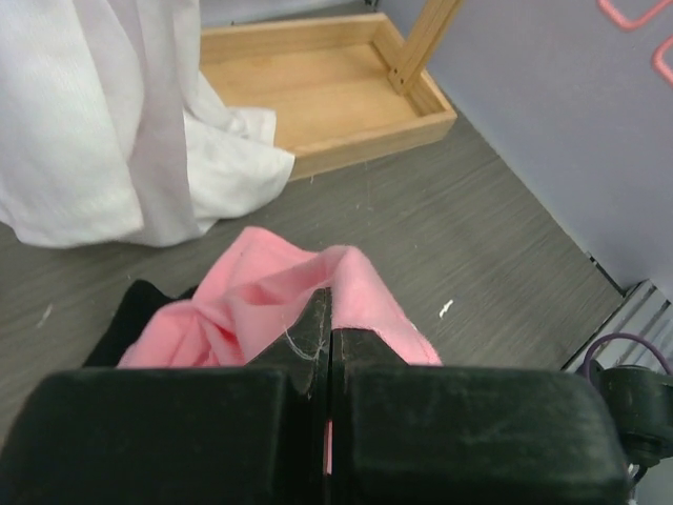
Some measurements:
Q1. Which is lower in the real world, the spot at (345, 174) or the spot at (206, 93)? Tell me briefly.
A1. The spot at (345, 174) is lower.

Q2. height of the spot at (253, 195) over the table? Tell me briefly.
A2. It's 33 millimetres up.

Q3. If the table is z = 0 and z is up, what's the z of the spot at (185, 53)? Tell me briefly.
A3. It's 121 millimetres up.

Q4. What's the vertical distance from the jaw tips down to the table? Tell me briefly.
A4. I'd estimate 314 millimetres.

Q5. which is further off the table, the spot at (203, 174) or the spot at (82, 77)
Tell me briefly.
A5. It's the spot at (82, 77).

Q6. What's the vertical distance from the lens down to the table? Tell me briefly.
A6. It's 450 millimetres up.

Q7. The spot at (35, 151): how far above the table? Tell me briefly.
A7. Its height is 328 millimetres.

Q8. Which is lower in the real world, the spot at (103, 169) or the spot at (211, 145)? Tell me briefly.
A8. The spot at (211, 145) is lower.

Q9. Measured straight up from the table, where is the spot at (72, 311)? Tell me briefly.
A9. It's 0 millimetres up.

